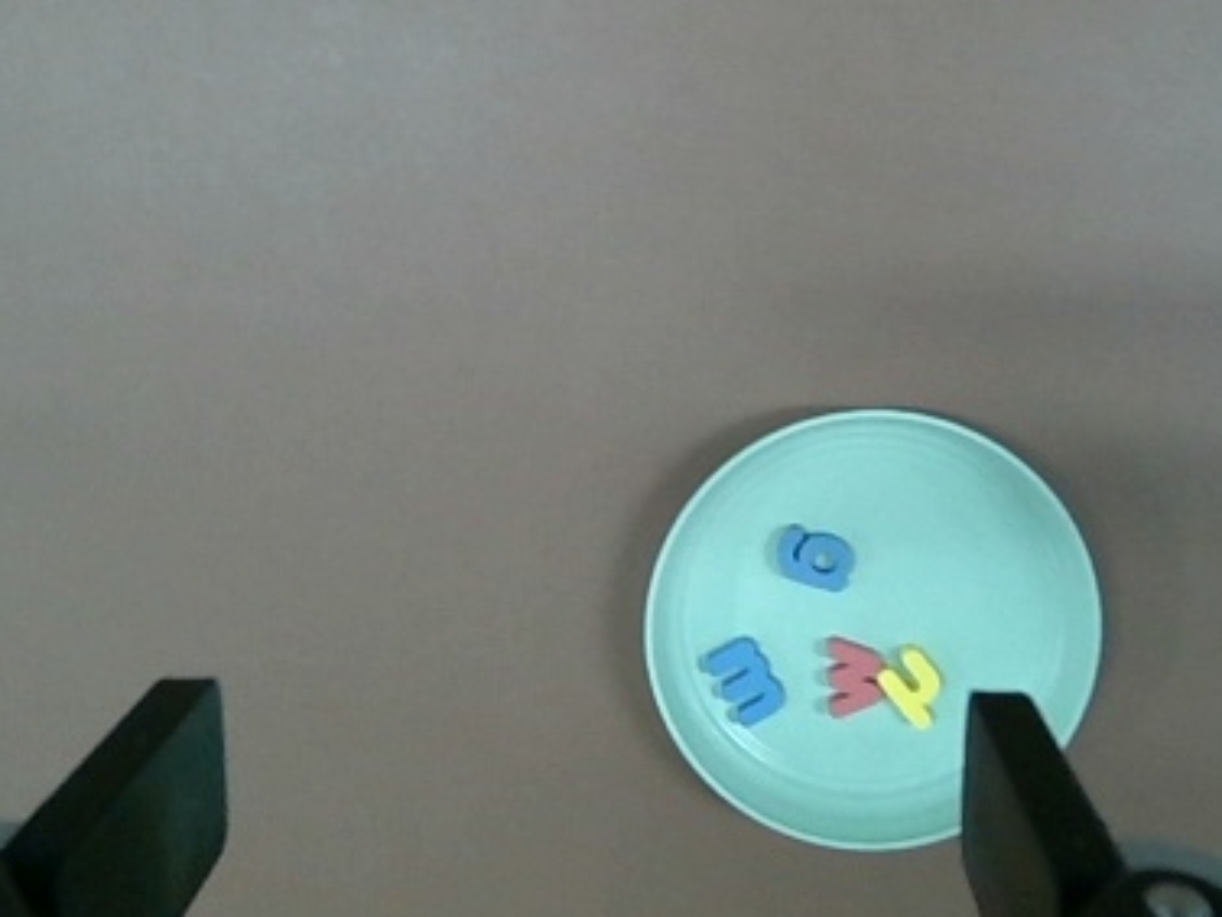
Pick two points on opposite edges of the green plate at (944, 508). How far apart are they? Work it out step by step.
Physical size ≈ 20.0 cm
Opposite edges: (697, 771), (1042, 478)
Size in the image = √((1042 − 697)² + (771 − 478)²) = 453 px
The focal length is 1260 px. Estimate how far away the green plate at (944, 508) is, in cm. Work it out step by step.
Distance = focal length × physical size ÷ size in the image = 1260 × 20.0 ÷ 453 = 55.6 cm
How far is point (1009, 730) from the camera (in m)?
0.136
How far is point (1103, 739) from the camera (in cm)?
58.2
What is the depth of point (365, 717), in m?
0.583
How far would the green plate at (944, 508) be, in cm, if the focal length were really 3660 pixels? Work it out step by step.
Distance = focal length × physical size ÷ size in the image = 3660 × 20.0 ÷ 453 = 161.6 cm
